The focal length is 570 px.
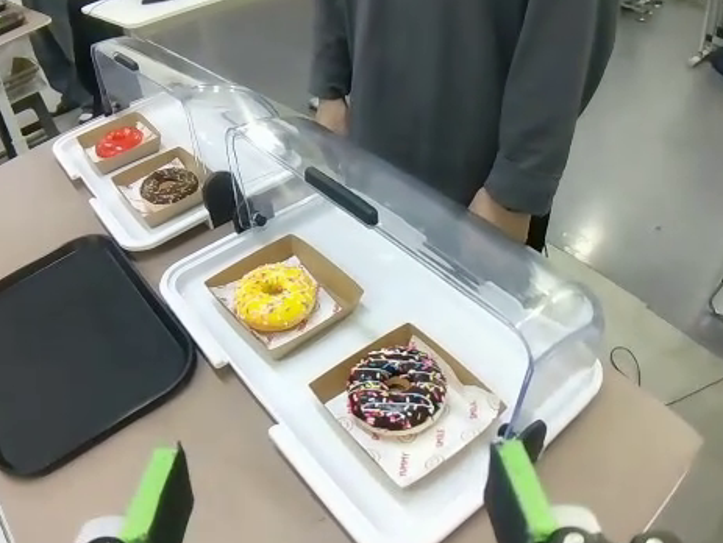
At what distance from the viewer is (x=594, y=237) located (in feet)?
6.534

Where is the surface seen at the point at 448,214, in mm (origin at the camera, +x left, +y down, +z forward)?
(-74, -48, 470)

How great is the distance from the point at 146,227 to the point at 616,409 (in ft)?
2.107

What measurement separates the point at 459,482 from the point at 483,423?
60 mm

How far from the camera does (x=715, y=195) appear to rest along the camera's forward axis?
215.4 centimetres

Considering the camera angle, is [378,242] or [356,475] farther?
[378,242]

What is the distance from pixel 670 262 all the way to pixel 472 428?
68.27 inches

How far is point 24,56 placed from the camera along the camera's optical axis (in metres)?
2.590

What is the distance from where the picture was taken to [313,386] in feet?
1.736

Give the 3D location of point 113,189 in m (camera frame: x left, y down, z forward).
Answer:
(0.396, -0.134, 0.836)

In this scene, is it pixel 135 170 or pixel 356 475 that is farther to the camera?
pixel 135 170

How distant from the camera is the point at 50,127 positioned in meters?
2.727

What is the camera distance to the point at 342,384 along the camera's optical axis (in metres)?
0.538

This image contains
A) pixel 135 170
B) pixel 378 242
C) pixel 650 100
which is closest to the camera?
pixel 378 242

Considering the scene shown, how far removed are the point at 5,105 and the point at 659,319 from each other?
260.9 centimetres

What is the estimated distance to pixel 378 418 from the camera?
1.617 feet

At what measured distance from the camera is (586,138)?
2.515m

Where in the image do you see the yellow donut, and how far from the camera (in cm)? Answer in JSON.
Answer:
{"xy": [277, 298], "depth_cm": 60.3}

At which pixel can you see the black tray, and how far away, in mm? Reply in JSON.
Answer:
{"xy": [66, 348], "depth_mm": 610}
